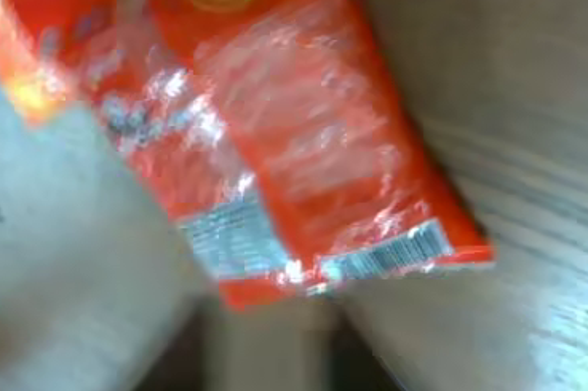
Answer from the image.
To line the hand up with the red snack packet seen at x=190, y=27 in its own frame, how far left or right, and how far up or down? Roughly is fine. left 0.02 meters, up 0.03 meters
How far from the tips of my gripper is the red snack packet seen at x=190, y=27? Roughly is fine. about 0.10 meters
